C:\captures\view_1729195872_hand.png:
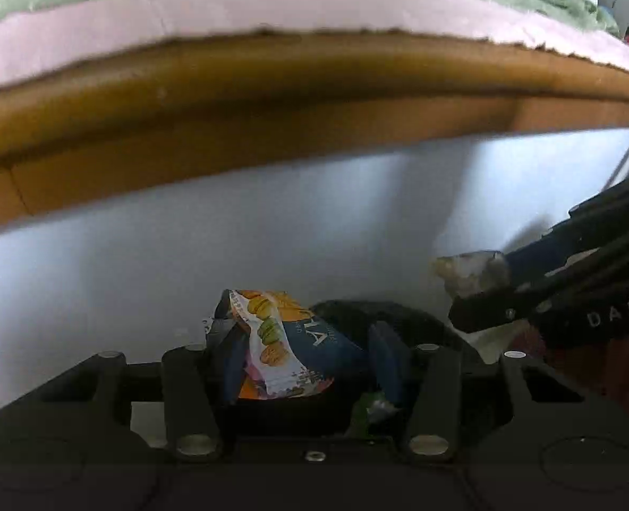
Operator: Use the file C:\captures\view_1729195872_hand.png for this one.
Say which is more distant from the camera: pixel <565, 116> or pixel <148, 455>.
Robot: Pixel <565, 116>.
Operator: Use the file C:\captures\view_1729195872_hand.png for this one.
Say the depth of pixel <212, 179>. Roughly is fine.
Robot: Around 8in.
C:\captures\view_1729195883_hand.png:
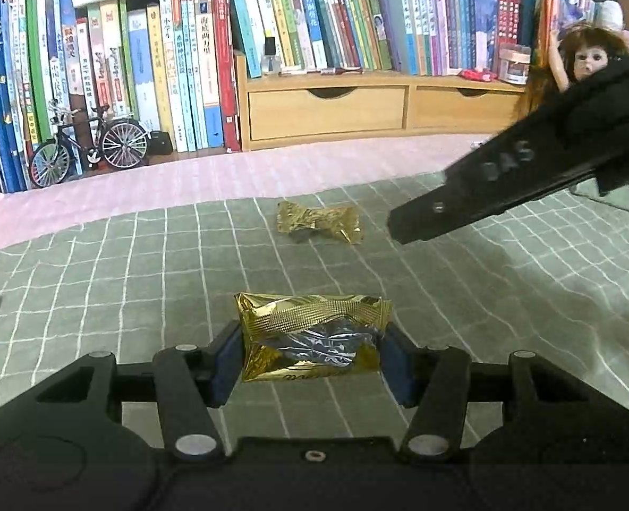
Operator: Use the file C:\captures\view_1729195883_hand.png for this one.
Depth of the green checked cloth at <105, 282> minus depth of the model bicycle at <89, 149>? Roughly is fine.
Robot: Around -7in.
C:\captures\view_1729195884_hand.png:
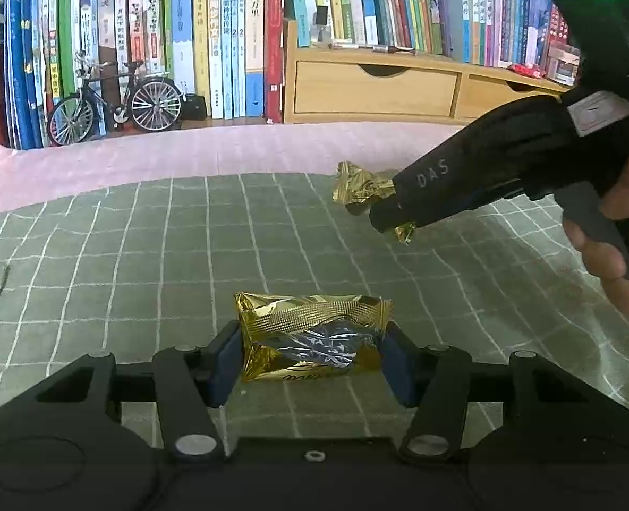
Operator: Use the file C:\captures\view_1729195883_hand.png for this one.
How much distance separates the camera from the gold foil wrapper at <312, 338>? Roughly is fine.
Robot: Around 5in.
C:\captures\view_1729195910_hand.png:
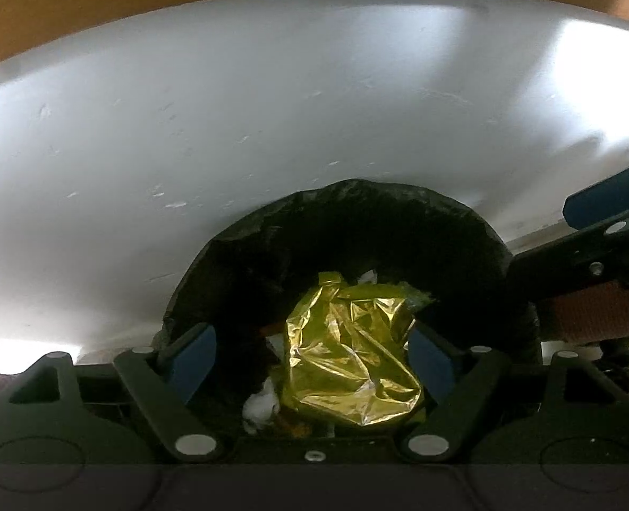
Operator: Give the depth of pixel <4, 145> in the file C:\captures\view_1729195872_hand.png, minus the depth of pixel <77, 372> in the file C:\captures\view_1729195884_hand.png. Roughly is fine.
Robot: 1in.
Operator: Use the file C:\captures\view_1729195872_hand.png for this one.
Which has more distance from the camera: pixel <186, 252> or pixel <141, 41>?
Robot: Pixel <186, 252>.
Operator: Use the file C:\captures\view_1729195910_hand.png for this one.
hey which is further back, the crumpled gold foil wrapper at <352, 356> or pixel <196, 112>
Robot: The crumpled gold foil wrapper at <352, 356>.
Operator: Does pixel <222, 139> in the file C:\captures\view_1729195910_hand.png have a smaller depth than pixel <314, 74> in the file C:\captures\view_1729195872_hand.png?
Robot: No.
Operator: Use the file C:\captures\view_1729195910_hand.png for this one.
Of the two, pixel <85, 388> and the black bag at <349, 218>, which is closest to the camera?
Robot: Pixel <85, 388>.
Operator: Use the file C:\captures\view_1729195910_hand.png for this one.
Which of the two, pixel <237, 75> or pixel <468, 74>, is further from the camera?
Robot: Pixel <468, 74>.
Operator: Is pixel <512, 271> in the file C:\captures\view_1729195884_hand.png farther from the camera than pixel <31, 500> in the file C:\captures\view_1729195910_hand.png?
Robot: Yes.
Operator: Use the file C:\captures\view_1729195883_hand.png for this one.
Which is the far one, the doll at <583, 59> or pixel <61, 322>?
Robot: The doll at <583, 59>.
